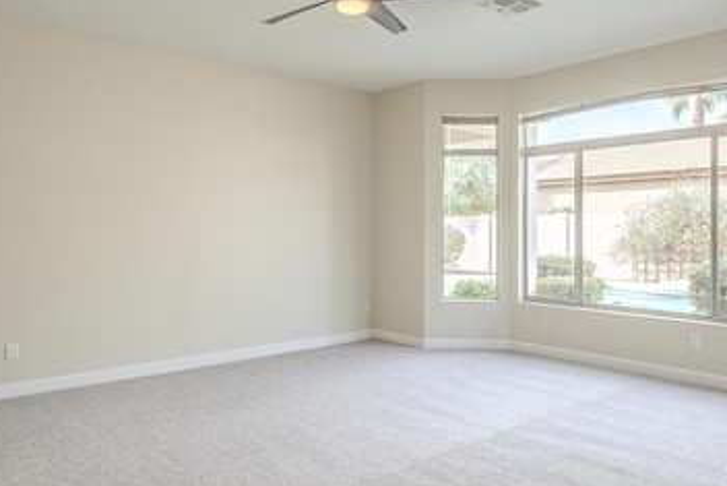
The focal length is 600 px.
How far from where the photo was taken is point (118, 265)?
5669mm

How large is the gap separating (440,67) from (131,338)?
13.1 feet

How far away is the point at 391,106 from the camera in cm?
719

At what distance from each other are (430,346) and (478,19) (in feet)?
11.7

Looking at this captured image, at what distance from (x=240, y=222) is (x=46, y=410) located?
8.12 feet

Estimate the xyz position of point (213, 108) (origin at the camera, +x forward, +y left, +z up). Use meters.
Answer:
(6.19, 1.49, 1.36)

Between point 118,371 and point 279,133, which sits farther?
point 279,133

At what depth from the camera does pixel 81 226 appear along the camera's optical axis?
5470mm

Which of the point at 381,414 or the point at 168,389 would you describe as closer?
the point at 381,414

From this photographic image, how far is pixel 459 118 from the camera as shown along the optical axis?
674cm

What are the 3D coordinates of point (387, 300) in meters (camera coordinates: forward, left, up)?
(7.28, -0.31, -0.69)

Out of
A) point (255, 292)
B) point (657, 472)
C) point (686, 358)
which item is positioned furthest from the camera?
point (255, 292)

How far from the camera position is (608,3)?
4.31m

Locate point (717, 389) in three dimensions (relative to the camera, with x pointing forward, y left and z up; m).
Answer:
(4.89, -3.00, -1.24)

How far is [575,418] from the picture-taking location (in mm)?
4225

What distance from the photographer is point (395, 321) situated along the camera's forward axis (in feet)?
23.5

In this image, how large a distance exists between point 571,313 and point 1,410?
4.99 metres

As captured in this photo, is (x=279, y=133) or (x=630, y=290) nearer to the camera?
(x=630, y=290)

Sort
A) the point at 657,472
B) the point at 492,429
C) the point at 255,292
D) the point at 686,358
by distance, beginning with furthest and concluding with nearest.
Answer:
the point at 255,292, the point at 686,358, the point at 492,429, the point at 657,472

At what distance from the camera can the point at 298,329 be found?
22.5 ft

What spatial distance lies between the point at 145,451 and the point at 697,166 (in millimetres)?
4955

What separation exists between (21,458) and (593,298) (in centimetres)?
493

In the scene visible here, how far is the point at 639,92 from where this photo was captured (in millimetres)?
5478
